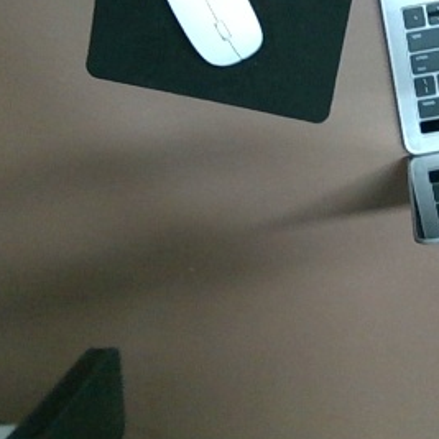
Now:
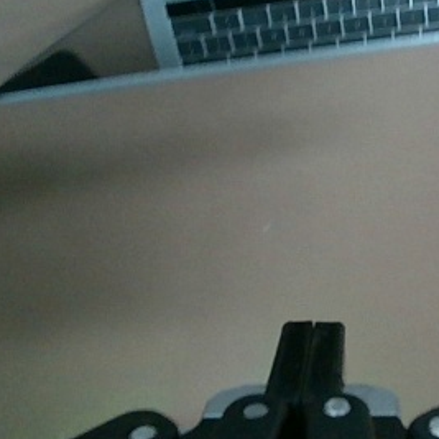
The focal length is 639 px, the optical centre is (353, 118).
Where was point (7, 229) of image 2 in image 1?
[272, 363]
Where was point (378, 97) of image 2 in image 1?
out of view
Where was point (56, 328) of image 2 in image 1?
out of view
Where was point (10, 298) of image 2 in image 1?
[264, 429]
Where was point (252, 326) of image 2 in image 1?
out of view
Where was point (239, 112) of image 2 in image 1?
out of view
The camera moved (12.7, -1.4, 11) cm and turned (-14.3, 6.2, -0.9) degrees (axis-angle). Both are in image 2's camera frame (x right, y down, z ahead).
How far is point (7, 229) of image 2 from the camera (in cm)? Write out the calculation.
Match in image 1: (272, 363)
Lens distortion: small
Corrected for the turn = (272, 363) rotated by (14.3, -6.2, 0.9) degrees = (205, 194)
Parallax in x = 205 - 7 = 198 px
Pixels from centre = 205 - 353 = -148 px
Depth = (focal length * move right - pixels from centre * move ahead) / parallax = (639 * 12.7 - (-148) * 11) / 198 = (8115.3 - (-1628)) / 198 = 9743.3 / 198 = 49.2 cm
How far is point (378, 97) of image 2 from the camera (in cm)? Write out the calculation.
Match in image 1: out of view, so can't triangulate
Estimated depth ≈ 45.6 cm
